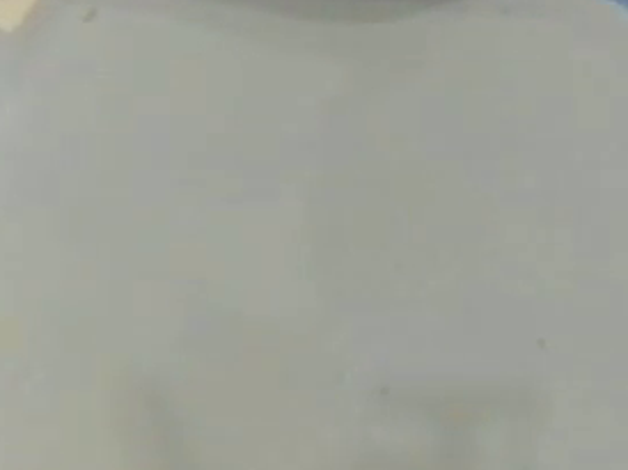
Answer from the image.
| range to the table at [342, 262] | 46.2 cm |
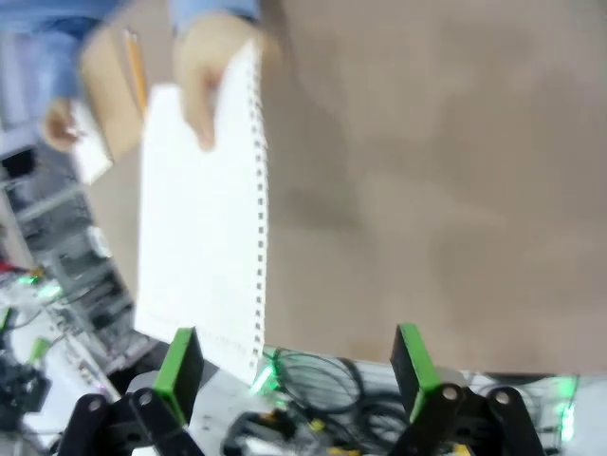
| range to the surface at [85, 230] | 200.8 cm |
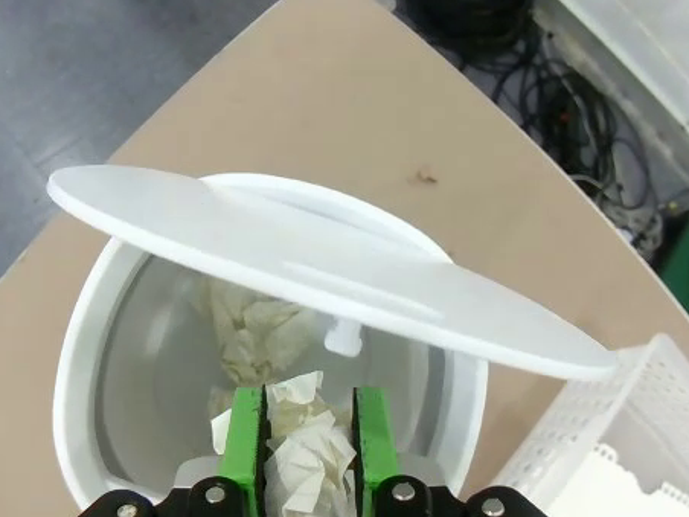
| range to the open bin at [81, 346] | 15.4 cm |
